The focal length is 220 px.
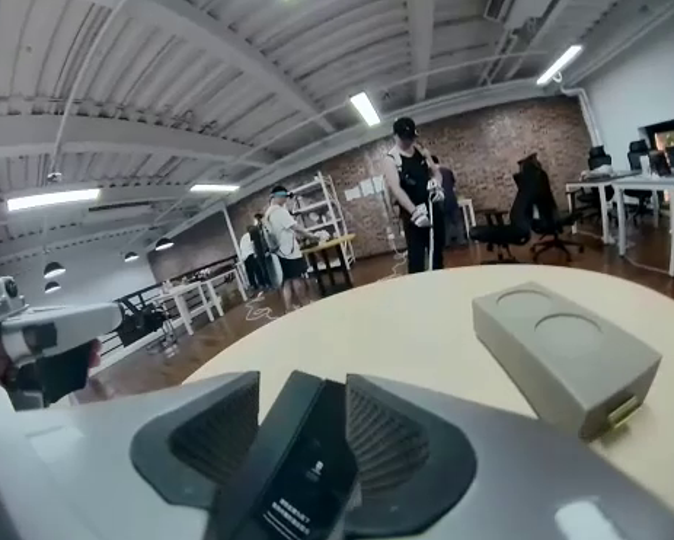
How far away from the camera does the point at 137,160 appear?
230.8cm

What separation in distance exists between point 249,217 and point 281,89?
3547 mm

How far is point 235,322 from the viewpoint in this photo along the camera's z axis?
9.907 feet

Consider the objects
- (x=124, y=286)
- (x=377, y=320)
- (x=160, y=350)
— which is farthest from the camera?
(x=124, y=286)

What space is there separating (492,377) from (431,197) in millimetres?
1666

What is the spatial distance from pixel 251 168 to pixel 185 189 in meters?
1.62

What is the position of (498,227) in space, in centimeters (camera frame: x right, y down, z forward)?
(163.8, -40.8, 197.1)

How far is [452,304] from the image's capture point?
0.50 meters

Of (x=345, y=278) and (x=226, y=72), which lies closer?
(x=226, y=72)

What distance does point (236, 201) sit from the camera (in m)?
5.00

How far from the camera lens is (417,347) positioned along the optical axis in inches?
15.68

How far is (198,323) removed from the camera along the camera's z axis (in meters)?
3.40

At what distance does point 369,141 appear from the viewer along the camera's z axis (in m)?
4.04

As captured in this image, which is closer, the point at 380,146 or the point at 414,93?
the point at 414,93

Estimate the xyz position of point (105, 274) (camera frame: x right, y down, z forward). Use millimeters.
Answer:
(-5344, 142, 3406)

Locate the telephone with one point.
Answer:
(291, 483)

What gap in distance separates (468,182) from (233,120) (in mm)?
4182

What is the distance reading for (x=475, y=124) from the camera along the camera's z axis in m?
3.34
